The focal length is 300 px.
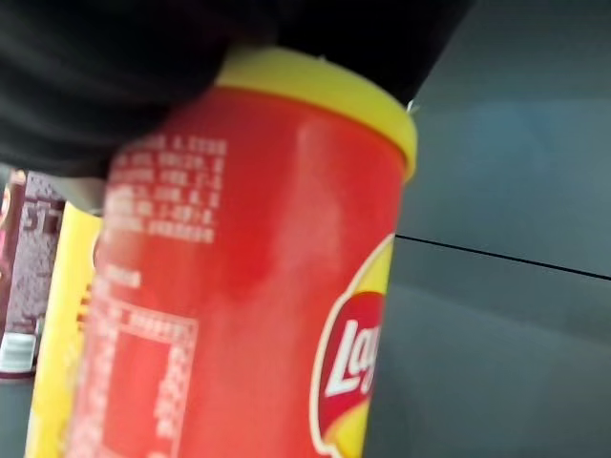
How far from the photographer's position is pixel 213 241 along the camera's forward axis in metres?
0.05

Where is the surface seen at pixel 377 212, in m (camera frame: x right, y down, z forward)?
(0.018, -0.007, 0.063)

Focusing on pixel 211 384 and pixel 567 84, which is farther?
pixel 567 84

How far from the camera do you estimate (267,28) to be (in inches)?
1.91

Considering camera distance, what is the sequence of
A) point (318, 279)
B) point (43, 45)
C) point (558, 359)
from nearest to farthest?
point (43, 45) → point (318, 279) → point (558, 359)

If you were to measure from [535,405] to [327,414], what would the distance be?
189 mm

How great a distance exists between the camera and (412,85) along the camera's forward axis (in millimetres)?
75

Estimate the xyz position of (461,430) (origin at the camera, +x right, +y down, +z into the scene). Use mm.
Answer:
(110, 121, 196)

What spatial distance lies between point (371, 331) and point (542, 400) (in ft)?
0.60

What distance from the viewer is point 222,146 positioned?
0.05 metres

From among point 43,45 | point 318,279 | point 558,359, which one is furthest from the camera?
point 558,359

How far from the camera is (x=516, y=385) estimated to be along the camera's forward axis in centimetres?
18.3

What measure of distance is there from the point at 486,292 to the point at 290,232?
19.8cm

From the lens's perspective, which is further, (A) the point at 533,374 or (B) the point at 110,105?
(A) the point at 533,374

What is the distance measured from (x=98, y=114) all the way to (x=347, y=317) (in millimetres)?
57

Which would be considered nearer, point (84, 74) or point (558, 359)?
point (84, 74)

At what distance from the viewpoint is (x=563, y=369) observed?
17.1 cm

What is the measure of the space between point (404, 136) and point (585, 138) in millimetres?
198

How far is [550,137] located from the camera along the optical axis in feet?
0.63

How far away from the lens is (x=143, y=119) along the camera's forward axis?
0.05m

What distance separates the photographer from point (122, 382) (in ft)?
0.18

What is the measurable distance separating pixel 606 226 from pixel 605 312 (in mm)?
48

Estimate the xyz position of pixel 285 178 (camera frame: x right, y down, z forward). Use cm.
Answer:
(-0.1, -1.1, 5.3)
